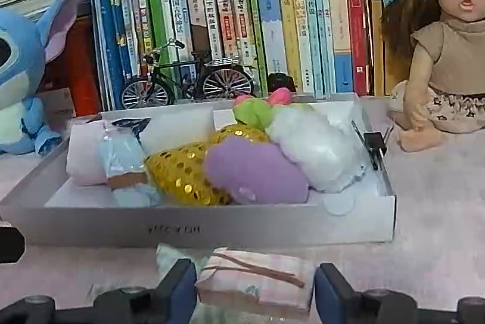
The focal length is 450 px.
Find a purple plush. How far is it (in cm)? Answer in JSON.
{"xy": [255, 172], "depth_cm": 30.5}
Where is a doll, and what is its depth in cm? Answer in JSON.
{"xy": [470, 21], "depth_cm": 40.5}
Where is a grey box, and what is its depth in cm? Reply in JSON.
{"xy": [56, 212], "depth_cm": 30.5}
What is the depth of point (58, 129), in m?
0.554
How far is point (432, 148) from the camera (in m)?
0.407
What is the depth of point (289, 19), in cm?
56.7
